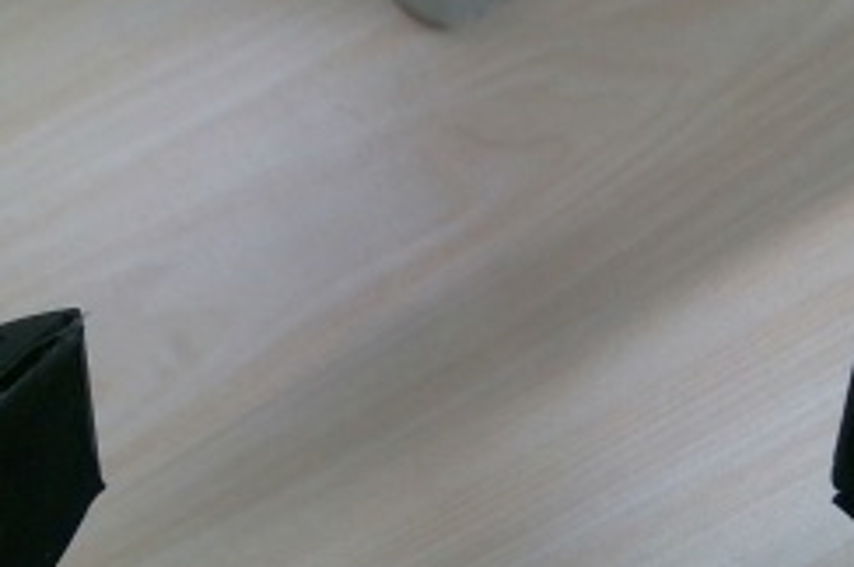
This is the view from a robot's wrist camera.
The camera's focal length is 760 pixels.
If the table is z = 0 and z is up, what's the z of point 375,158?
Measured up from the table, point 375,158 is at 0.0cm.
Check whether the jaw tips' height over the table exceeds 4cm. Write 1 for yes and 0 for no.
1
